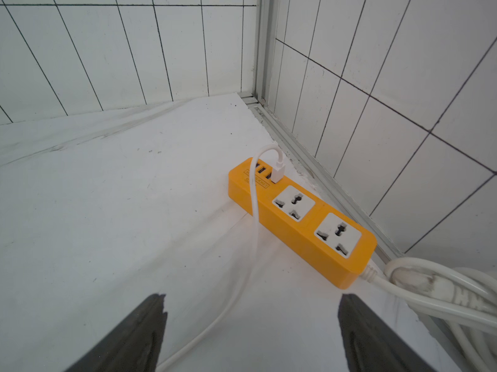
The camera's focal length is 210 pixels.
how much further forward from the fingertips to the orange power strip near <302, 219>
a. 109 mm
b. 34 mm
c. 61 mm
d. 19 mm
a.
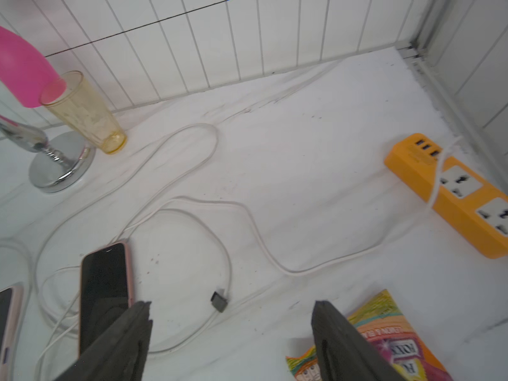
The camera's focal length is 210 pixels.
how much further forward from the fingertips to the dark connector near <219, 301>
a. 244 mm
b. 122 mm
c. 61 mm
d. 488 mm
b.
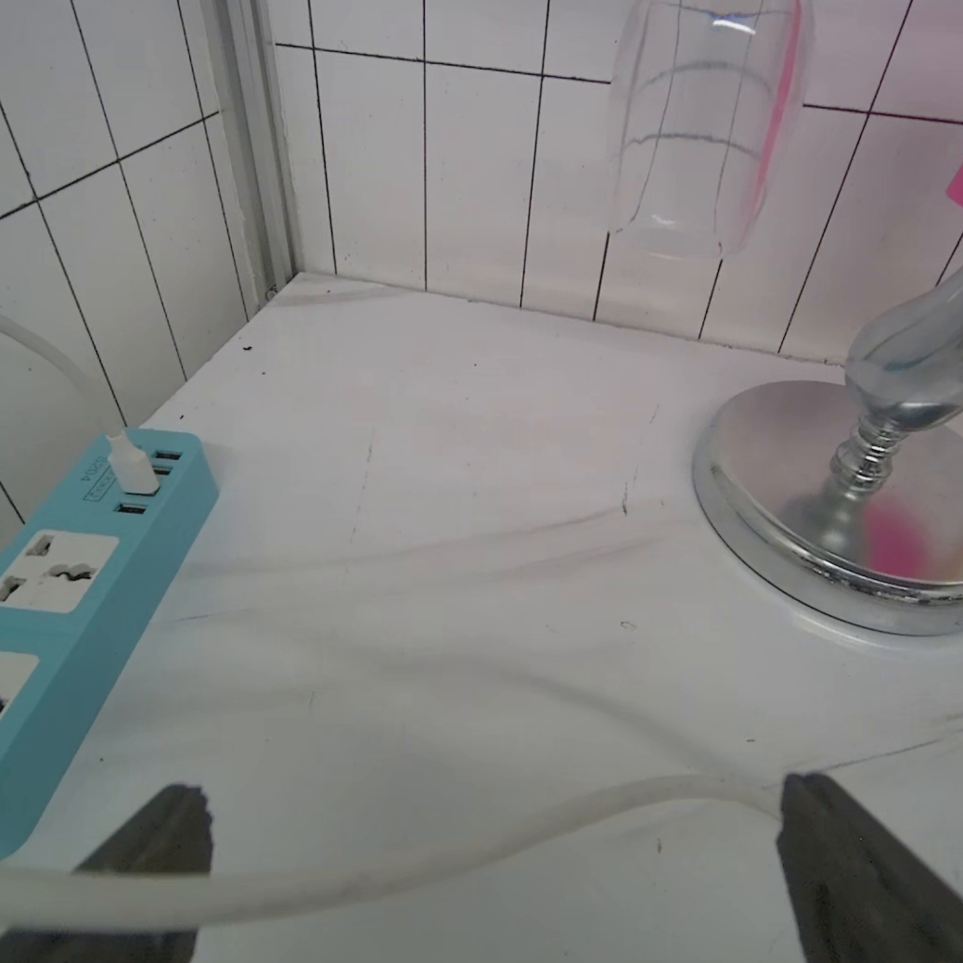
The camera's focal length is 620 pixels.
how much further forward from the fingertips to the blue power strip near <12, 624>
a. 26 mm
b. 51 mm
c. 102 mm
c.
